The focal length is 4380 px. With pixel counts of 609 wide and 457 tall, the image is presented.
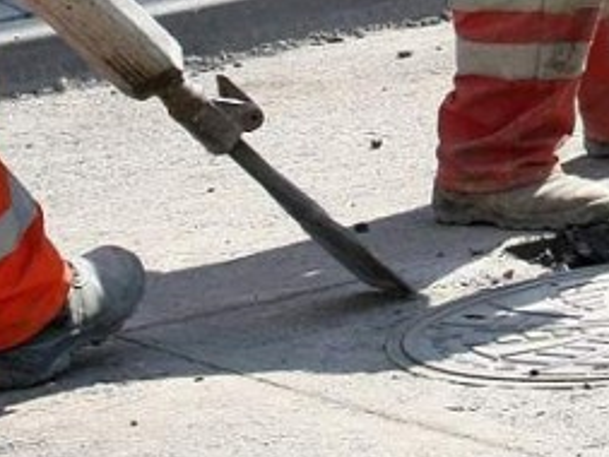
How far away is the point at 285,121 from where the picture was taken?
916 centimetres

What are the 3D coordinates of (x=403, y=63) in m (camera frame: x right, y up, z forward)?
(0.22, 0.37, 9.81)

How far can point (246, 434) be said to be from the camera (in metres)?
6.30

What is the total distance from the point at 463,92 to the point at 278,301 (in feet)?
2.54

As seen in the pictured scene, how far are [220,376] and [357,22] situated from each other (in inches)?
140

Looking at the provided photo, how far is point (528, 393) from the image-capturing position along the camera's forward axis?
650cm

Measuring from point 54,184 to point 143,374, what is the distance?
1865 millimetres

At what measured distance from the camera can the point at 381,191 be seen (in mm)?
8406

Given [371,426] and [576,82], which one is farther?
[576,82]

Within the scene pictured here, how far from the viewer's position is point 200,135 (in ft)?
23.3

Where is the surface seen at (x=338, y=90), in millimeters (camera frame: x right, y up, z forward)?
(73, 301, 9514)

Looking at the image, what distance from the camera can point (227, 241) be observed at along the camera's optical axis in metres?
8.01

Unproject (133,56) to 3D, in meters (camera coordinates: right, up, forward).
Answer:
(-0.27, 0.27, 6.93)

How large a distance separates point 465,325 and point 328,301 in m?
0.38

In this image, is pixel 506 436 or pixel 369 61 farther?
pixel 369 61

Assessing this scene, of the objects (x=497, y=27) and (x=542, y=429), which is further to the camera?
(x=497, y=27)

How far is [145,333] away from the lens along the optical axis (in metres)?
7.21

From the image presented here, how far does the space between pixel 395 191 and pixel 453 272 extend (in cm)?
93

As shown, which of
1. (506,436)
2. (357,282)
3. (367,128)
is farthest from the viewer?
(367,128)

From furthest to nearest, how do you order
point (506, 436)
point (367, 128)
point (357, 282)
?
point (367, 128) → point (357, 282) → point (506, 436)

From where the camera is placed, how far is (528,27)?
7793mm

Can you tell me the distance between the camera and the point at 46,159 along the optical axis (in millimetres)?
8930

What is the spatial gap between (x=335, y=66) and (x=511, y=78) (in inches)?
78.8
